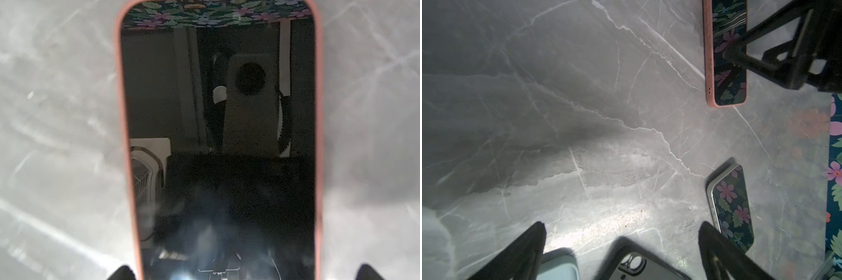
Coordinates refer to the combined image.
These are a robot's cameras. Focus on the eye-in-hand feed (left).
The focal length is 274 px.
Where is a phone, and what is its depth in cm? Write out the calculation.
Pixel: (220, 161)
Opposite edges: (127, 183), (322, 181)
Size in the image = √((322 − 127)² + (183 − 181)²) = 195 px
Physical size ≈ 7.9 cm
Depth = focal length × physical size ÷ size in the image = 274 × 7.9 ÷ 195 = 11.1 cm
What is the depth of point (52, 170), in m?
0.12
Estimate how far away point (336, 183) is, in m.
0.12
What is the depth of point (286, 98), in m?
0.11
